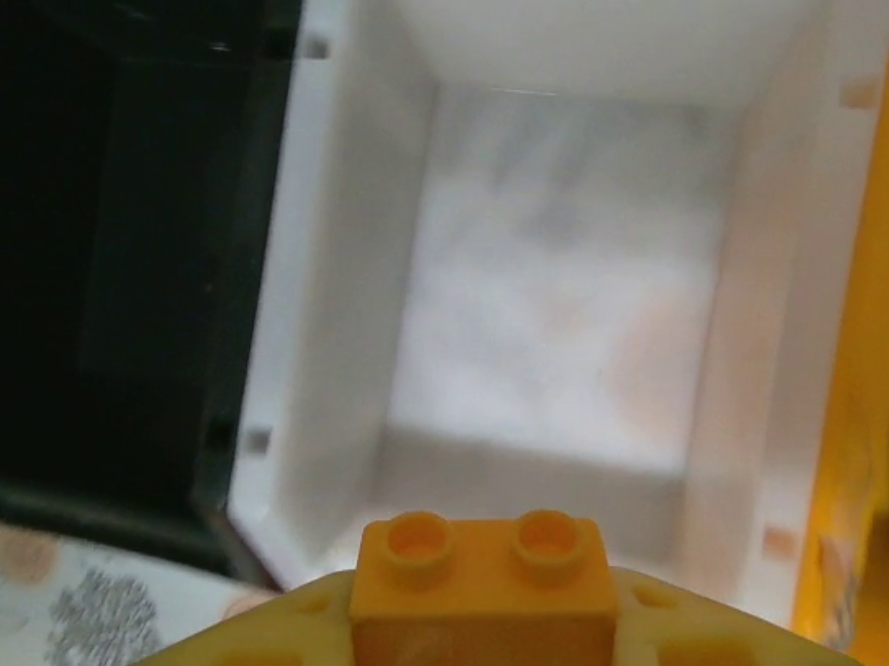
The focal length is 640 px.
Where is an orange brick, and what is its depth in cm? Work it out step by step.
Position in the image: (483, 624)
Edge pixels: (353, 632), (614, 629)
Apparent span = √((614 − 353)² + (632 − 629)²) = 261 px
Actual span ≈ 2.9 cm
Depth = focal length × actual span ÷ apparent span = 640 × 2.9 ÷ 261 = 7.1 cm
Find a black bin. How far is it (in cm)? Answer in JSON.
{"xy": [107, 215], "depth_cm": 23.4}
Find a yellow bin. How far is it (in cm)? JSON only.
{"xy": [876, 297], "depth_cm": 12.0}
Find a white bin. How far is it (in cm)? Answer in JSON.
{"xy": [549, 297], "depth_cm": 20.8}
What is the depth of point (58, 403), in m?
0.231
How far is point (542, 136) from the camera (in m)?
0.208
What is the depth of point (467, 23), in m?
0.169
